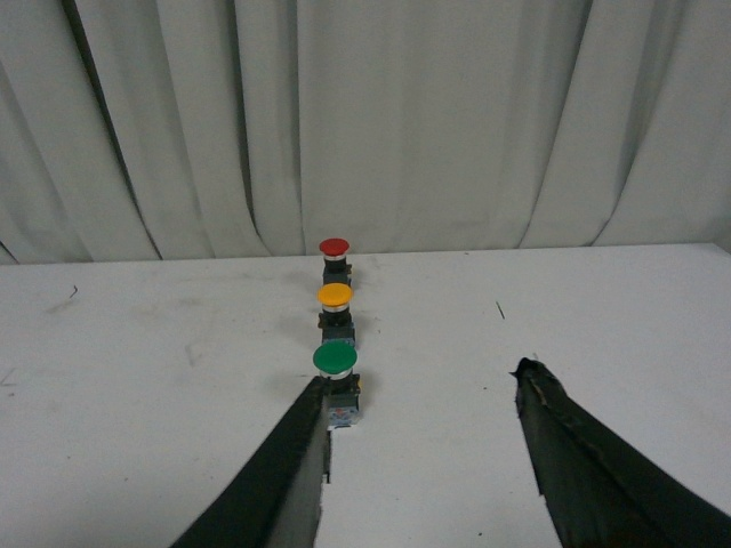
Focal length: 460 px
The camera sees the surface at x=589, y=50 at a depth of 0.53 m.
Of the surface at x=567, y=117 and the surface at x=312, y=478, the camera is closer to the surface at x=312, y=478.
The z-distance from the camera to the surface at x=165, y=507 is 0.36 m.
